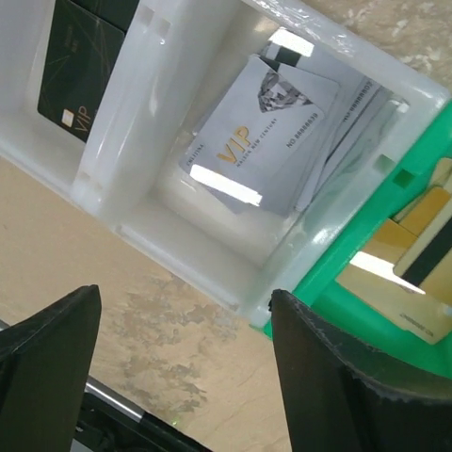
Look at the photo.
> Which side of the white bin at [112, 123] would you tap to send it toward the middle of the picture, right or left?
Left.
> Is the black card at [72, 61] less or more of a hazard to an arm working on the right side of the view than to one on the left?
Less.
